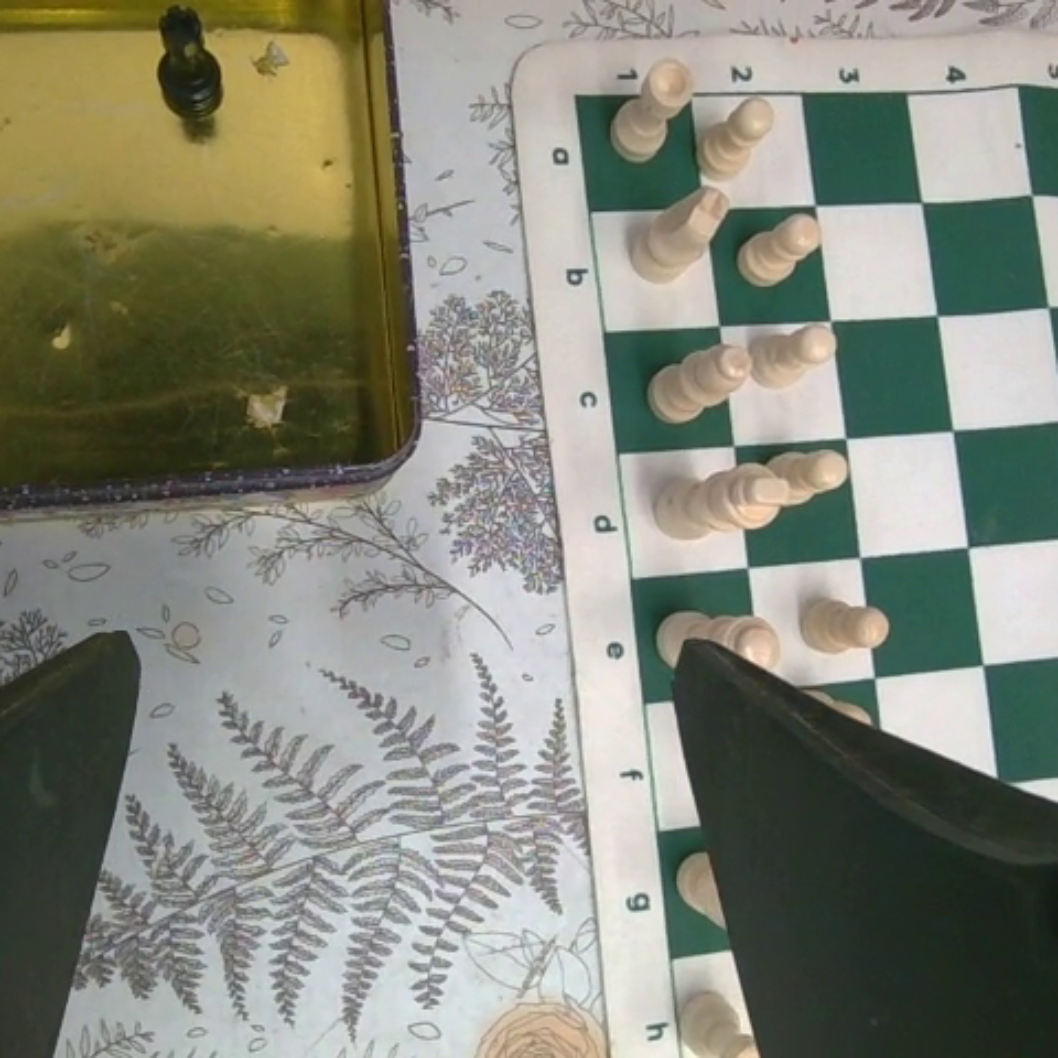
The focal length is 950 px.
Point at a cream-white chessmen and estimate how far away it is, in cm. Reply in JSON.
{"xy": [662, 98], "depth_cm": 26.0}
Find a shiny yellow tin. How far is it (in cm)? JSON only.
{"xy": [12, 296], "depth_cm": 26.0}
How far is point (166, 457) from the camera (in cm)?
26.2
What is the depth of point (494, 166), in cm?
28.5
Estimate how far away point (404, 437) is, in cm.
23.1
